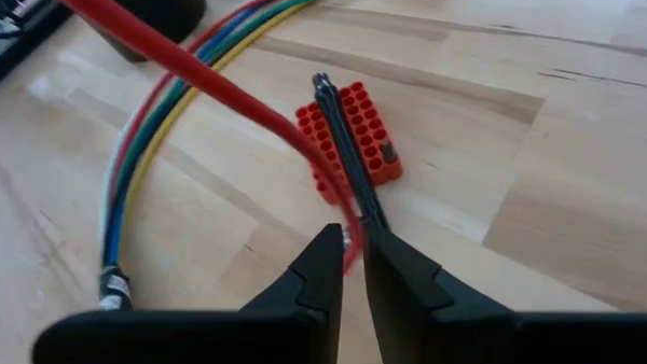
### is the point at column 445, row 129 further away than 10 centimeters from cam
Yep.

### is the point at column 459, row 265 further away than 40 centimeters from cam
Nope.

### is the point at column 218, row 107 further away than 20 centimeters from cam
Yep.

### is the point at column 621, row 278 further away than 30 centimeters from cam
Nope.

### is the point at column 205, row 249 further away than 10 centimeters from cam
Yep.

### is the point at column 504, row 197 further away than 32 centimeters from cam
Nope.

